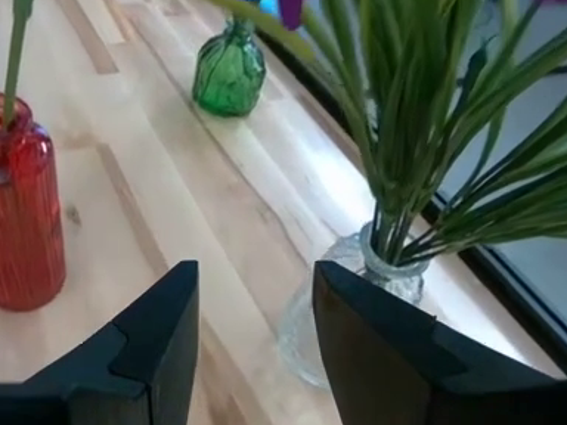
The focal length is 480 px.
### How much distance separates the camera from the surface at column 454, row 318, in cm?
about 37.4 cm

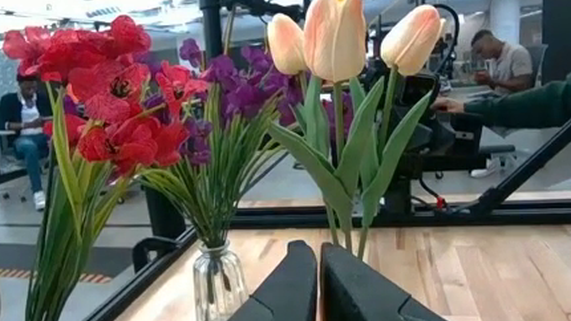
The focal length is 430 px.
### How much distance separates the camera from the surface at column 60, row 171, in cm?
about 23.3 cm

